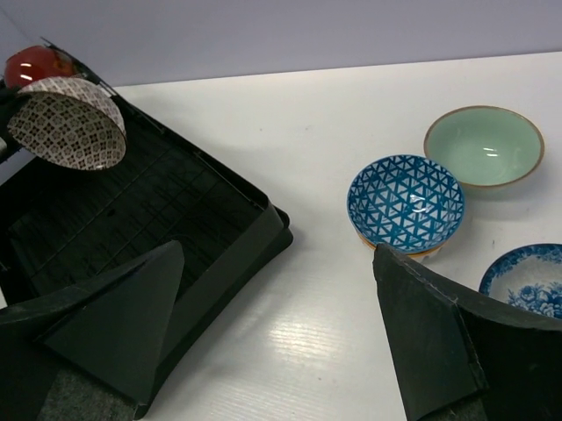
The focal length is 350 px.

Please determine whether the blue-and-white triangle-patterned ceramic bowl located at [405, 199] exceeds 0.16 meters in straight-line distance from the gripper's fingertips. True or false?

True.

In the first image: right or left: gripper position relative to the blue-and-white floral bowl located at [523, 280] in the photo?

Left.

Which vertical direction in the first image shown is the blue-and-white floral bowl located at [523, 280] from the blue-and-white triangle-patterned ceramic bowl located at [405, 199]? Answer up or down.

Down.

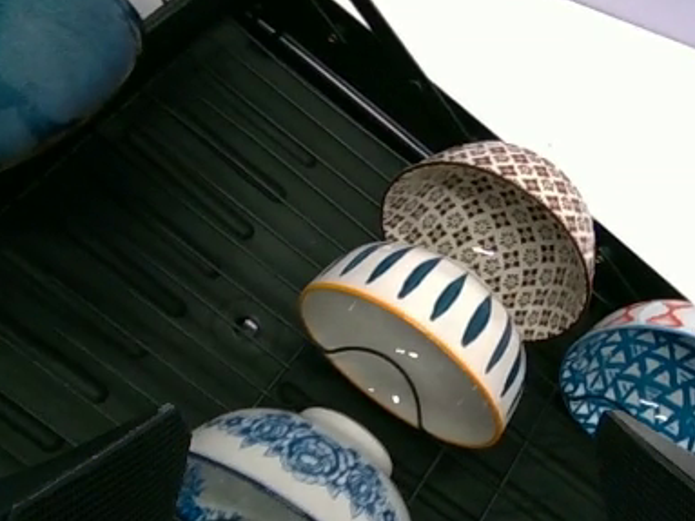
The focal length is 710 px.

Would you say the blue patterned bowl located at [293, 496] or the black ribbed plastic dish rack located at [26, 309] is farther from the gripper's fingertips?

The black ribbed plastic dish rack.

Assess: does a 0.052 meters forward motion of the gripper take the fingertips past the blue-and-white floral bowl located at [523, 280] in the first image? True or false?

False.

